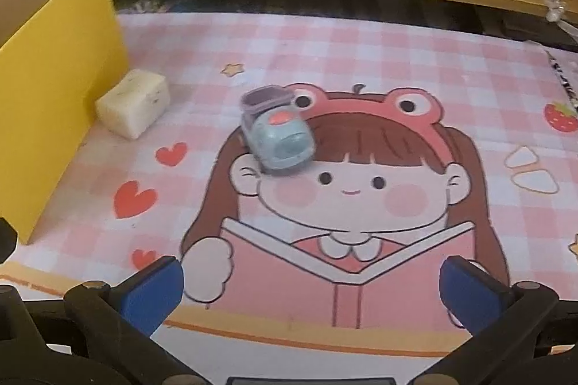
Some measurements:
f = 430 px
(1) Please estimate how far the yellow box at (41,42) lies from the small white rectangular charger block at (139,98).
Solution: 9 cm
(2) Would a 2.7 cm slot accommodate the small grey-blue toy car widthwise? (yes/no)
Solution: no
